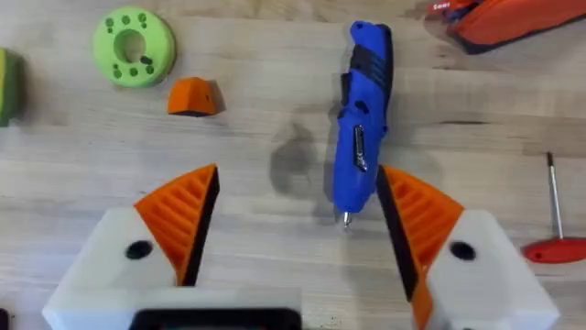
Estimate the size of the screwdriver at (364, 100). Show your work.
Actual span ≈ 19.8 cm
Endpoints: (353, 212), (372, 24)
Span in the image = sqrt((372 - 353)^2 + (212 - 24)^2) = 189 px
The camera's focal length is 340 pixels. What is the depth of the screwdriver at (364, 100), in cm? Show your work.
Distance = focal length * actual span / span in the image = 340 * 19.8 / 189 = 35.6 cm
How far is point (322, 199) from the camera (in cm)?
39.8
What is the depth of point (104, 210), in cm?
41.5
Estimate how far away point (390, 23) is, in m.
0.375
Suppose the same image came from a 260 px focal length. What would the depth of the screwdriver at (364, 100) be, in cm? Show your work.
Distance = focal length * actual span / span in the image = 260 * 19.8 / 189 = 27.2 cm
